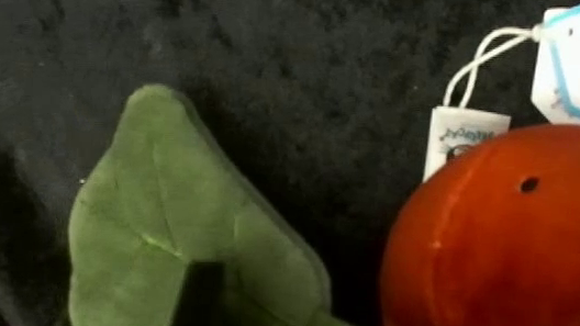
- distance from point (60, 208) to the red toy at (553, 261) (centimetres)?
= 14.8
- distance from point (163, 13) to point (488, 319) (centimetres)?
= 11.9
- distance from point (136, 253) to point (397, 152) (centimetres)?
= 7.2
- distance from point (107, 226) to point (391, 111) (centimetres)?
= 7.8
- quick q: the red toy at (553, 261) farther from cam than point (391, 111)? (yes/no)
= no
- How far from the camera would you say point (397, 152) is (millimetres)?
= 211
